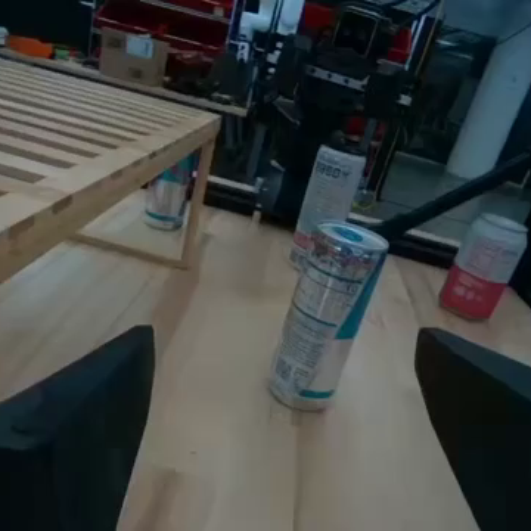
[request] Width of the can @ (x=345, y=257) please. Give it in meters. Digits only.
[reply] 0.048
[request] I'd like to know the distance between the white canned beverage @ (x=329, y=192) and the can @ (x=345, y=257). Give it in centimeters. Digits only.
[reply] 25.7
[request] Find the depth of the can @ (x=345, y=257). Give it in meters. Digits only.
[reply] 0.308
